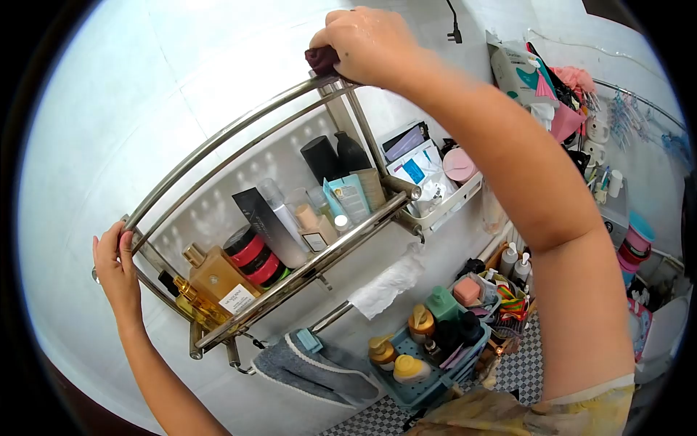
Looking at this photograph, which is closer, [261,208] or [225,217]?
[261,208]

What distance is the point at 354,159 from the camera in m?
0.348

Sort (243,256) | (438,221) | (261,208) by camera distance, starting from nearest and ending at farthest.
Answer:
1. (261,208)
2. (243,256)
3. (438,221)

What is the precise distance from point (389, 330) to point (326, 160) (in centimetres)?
67.1

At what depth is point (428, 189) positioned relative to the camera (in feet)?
1.302

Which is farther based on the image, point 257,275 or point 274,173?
point 274,173

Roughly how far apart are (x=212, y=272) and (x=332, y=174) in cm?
24.2

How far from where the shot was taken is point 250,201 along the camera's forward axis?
0.855 feet

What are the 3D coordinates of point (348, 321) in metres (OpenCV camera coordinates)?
(-0.036, 0.297, 0.656)

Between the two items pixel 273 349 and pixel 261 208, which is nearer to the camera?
pixel 261 208

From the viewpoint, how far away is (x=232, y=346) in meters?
0.361

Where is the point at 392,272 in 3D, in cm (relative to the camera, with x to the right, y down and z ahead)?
(6.0, 8.6, 40.8)

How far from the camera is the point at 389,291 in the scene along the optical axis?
422 mm

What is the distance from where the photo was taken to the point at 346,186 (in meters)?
0.322

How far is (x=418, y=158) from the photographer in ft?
1.509

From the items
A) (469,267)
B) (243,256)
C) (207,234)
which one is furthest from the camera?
(469,267)

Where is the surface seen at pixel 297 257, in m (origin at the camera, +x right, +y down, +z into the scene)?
(-0.095, 0.046, 0.325)

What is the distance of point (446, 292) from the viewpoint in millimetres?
517

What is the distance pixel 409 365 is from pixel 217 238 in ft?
1.699

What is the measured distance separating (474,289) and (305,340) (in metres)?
0.559

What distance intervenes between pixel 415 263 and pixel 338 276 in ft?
0.773

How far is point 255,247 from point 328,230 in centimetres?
11.3

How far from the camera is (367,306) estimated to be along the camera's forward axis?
40.3 centimetres
